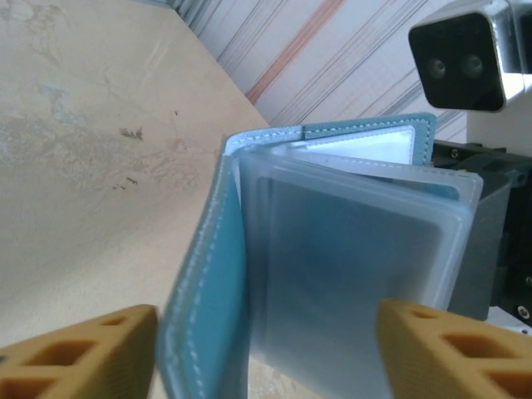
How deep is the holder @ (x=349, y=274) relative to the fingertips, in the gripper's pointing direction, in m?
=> 0.010 meters
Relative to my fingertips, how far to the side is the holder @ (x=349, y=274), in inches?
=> 1.0 inches to the right
